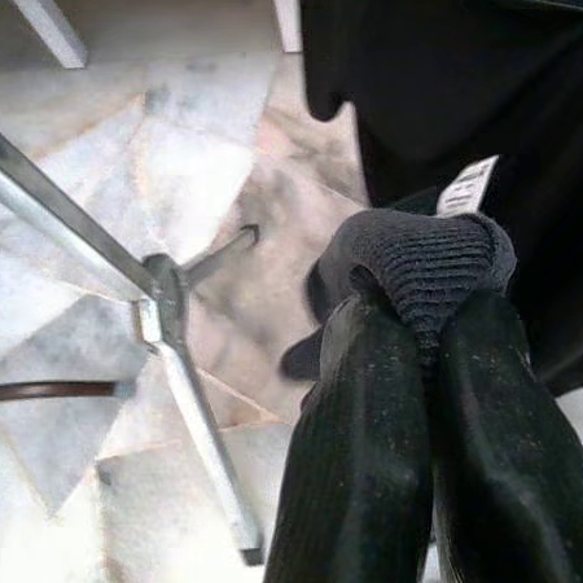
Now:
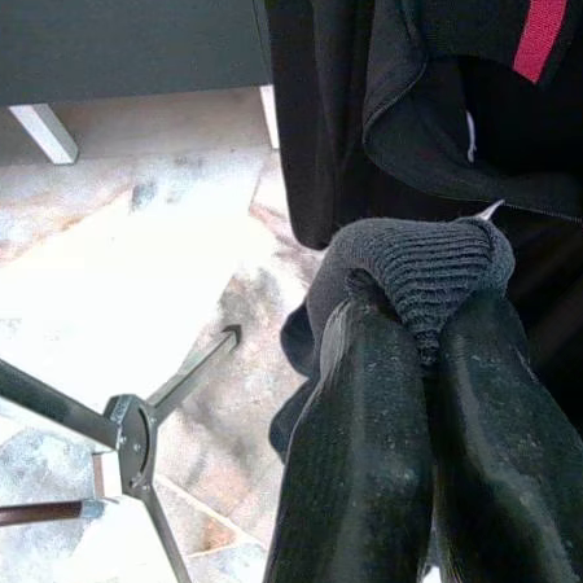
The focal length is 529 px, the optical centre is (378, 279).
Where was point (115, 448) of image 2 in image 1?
[153, 297]
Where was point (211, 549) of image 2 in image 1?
[238, 425]
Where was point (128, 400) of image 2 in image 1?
[163, 259]
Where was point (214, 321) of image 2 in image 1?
[232, 221]
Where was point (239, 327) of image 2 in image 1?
[256, 226]
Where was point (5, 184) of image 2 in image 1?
[18, 89]
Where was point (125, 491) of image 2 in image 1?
[162, 338]
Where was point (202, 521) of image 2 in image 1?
[228, 401]
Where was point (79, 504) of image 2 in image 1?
[112, 384]
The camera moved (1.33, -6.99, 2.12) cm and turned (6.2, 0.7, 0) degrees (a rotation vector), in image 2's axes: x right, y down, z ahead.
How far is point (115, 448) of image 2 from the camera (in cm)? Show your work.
In image 1: (153, 297)
Lens distortion: small
With the camera's turn undone = (153, 297) rotated by (-6.2, -0.7, 0) degrees = (143, 355)
Parallax in y = 355 - 448 = -93 px
Pixels from centre = 355 - 279 = 76 px
Depth = (focal length · move down - pixels from centre · move ahead) / parallax = (529 · (-6.99) - 76 · 2.12) / (-93) = (-3697.71 - 161.12) / (-93) = -3858.83 / (-93) = 41.5 cm
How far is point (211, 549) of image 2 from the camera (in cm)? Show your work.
In image 1: (238, 425)
Lens distortion: small
With the camera's turn undone = (238, 425) rotated by (-6.2, -0.7, 0) degrees = (226, 489)
Parallax in y = 489 - 549 = -60 px
Pixels from centre = 489 - 279 = 210 px
Depth = (focal length · move down - pixels from centre · move ahead) / parallax = (529 · (-6.99) - 210 · 2.12) / (-60) = (-3697.71 - 445.2) / (-60) = -4142.91 / (-60) = 69.0 cm
